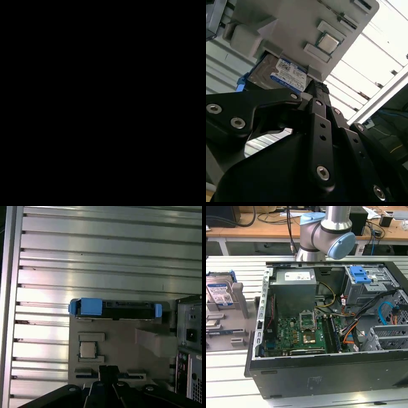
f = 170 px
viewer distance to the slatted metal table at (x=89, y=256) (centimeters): 37.3
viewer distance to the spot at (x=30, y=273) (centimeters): 36.4
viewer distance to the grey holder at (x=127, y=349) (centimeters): 35.7
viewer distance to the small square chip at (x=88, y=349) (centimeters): 34.3
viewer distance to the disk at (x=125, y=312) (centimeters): 21.3
